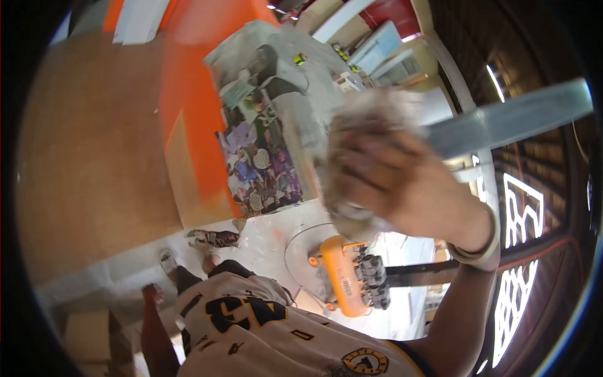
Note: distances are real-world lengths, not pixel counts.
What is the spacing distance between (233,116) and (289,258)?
1516mm

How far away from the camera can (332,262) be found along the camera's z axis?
1672 millimetres

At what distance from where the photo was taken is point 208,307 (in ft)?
1.117

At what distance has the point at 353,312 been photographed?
1.610 m

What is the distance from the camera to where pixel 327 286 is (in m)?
1.929

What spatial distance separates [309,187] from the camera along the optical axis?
0.317 meters

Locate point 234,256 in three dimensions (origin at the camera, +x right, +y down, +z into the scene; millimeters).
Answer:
(-535, 507, 1247)

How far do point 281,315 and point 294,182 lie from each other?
257mm

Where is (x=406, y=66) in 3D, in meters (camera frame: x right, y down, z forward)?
(3.490, -4.291, 5.304)

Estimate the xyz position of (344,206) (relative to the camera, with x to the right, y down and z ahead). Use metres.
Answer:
(0.039, 0.023, 0.211)

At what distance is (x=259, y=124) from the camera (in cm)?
34.5

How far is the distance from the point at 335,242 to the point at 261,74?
5.104 feet

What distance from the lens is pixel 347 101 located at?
0.210 m

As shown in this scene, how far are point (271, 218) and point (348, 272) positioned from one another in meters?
0.840

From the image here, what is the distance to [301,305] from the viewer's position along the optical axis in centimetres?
149.1

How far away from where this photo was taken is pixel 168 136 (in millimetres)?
902
